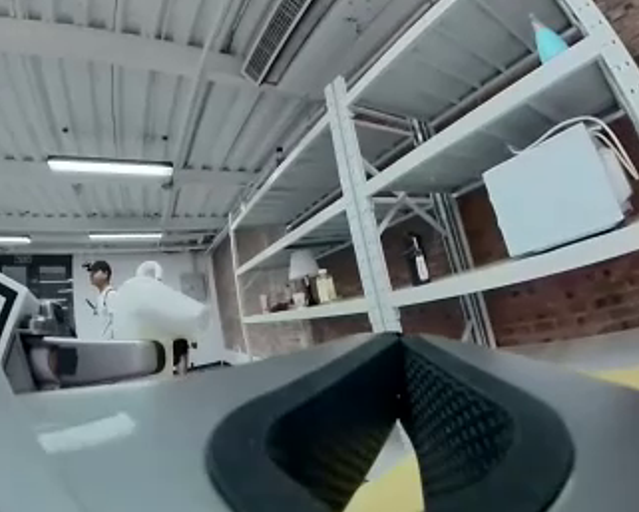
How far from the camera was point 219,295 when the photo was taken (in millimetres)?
6307

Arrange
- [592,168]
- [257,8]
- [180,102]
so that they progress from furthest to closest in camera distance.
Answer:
[180,102] → [257,8] → [592,168]

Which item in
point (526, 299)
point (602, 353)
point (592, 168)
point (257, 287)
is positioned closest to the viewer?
point (592, 168)

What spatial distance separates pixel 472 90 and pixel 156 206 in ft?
15.694

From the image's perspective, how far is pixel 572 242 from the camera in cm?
52.1

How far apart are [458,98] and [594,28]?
3.087 feet

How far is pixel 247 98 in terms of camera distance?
2.500 m

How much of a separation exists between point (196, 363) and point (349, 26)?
6.466 meters

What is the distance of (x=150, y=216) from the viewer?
496.5 cm

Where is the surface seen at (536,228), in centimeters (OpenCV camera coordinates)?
(50.1, -4.6, 58.1)

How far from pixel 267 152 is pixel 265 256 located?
78.35 inches

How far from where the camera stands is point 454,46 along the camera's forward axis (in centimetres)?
85.4

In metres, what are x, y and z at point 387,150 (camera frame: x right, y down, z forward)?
(0.400, -0.645, 1.730)

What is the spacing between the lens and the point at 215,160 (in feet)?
11.811

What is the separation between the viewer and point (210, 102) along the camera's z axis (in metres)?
2.473

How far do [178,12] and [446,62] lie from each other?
1.710 meters

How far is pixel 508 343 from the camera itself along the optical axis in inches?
50.40

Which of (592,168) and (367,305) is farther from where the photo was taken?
(367,305)

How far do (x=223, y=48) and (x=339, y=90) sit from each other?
51.30 inches

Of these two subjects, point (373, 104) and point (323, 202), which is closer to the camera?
point (373, 104)

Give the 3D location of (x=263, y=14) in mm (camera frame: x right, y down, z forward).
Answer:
(-465, -1527, 1620)

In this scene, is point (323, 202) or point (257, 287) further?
point (257, 287)

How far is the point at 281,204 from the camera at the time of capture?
7.808 ft
